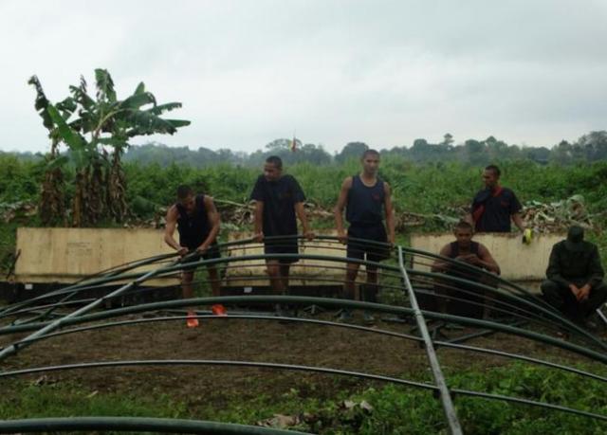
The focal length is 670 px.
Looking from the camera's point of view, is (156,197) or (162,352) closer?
(162,352)

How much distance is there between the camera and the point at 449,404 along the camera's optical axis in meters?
2.26

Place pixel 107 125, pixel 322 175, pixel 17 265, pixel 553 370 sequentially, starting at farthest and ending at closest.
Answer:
pixel 322 175 > pixel 107 125 > pixel 17 265 > pixel 553 370

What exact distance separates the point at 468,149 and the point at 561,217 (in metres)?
23.7

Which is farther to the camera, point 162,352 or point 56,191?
point 56,191

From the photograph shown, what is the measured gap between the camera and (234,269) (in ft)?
29.8

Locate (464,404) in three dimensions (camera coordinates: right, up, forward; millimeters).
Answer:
(1100, -1279, 4582)

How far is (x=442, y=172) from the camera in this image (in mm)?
19500

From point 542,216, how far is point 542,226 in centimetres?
57

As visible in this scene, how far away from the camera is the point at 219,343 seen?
6.82m

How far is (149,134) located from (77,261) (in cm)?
339

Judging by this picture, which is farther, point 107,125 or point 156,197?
point 156,197

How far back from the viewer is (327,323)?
3209mm

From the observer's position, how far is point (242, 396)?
5.28 m

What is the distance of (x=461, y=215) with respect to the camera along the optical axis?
49.9 ft

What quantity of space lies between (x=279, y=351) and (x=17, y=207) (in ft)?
31.9

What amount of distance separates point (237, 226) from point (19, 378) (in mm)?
8475

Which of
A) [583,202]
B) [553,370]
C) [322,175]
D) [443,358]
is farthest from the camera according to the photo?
[322,175]

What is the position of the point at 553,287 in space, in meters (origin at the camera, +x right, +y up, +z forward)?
(2.71, -0.76, 7.27)

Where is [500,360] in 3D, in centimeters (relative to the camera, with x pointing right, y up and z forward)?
(186, -135, 633)

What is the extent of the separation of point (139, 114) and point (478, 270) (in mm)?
7750

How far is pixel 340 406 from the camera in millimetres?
4832

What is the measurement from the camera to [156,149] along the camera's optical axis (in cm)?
4959
